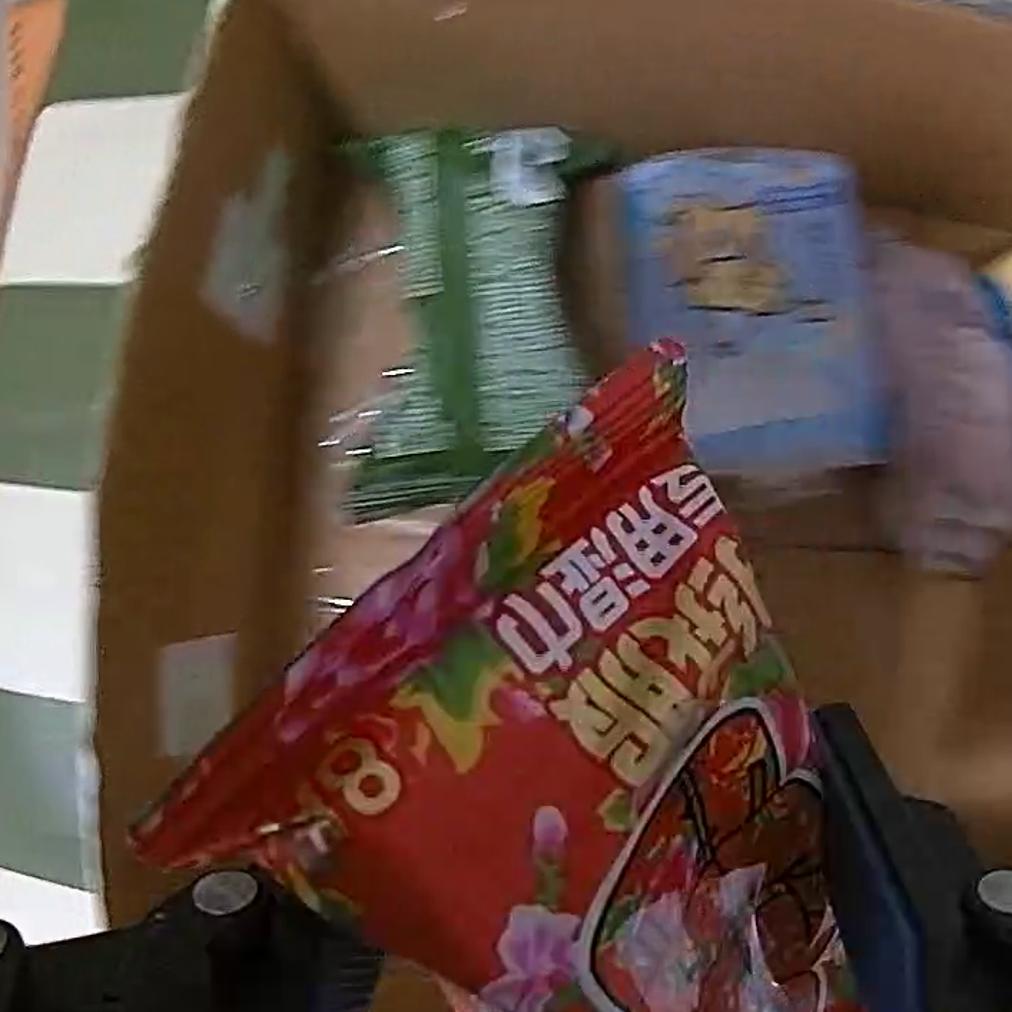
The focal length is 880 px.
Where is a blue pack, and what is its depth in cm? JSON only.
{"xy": [749, 292], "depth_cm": 23.7}
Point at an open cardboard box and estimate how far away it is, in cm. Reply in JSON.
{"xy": [176, 407], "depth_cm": 18.8}
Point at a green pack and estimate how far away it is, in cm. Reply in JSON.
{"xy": [463, 292], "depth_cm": 22.0}
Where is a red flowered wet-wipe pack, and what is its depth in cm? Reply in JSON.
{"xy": [577, 779], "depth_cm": 8.1}
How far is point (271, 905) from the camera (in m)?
0.079
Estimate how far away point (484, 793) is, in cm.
7.6
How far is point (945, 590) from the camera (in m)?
0.274
